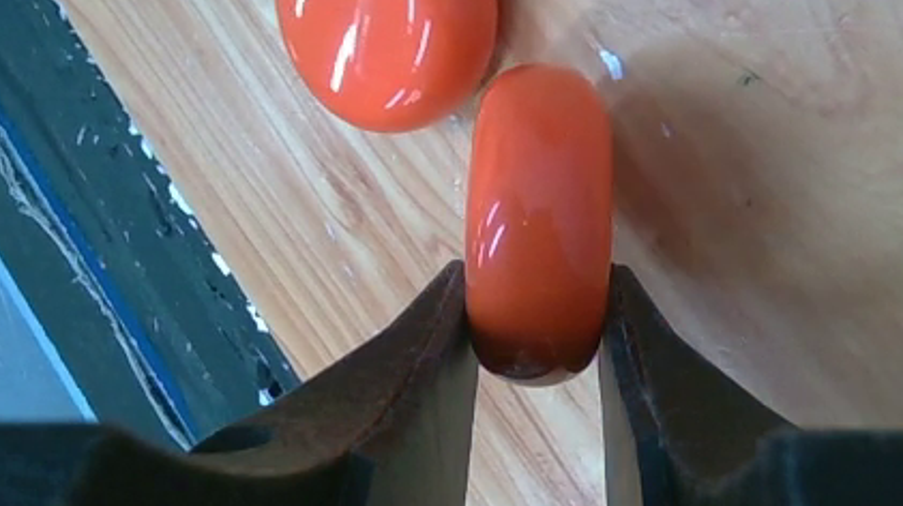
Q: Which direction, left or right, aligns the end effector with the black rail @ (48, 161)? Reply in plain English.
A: With the gripper as reference, the black rail @ (48, 161) sits to the left.
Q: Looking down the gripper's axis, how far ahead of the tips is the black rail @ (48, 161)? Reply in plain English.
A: Along the tool axis, the black rail @ (48, 161) sits beyond the tool tip by 10.2 cm.
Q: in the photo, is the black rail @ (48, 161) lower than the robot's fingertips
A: No.
